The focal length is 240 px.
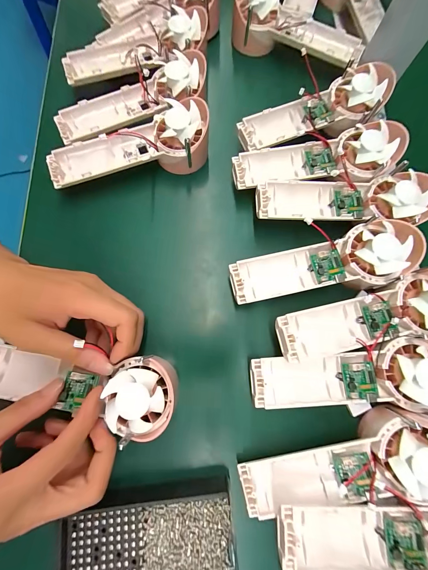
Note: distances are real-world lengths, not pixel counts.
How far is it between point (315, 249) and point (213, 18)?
356mm

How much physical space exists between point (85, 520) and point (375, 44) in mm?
585

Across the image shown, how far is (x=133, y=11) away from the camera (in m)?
0.305

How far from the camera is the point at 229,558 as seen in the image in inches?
7.38

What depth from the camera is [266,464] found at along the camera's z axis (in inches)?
8.30

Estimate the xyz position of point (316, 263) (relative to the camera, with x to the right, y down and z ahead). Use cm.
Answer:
(10.1, -2.1, 23.9)

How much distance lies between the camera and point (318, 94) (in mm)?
286

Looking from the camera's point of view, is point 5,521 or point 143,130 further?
point 143,130

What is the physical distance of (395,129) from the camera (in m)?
0.251

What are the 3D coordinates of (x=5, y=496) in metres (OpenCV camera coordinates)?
(-0.127, 0.129, 0.147)

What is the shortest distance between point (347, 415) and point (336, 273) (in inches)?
5.41

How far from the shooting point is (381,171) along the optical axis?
25.4 cm

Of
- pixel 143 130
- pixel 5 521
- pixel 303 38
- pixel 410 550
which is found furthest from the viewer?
pixel 303 38

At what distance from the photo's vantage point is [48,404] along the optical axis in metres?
0.192

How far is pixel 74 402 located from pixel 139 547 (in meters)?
0.127

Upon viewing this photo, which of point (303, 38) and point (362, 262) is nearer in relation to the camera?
point (362, 262)

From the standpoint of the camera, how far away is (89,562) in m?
0.192

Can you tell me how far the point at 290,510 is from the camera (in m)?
0.186

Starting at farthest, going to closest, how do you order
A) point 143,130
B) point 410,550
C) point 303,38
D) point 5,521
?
point 303,38 > point 143,130 > point 410,550 > point 5,521

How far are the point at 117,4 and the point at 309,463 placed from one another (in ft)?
1.879

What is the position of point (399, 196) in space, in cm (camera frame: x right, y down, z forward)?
(18.3, -8.7, 23.9)

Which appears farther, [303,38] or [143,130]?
[303,38]

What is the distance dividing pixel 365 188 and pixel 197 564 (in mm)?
369
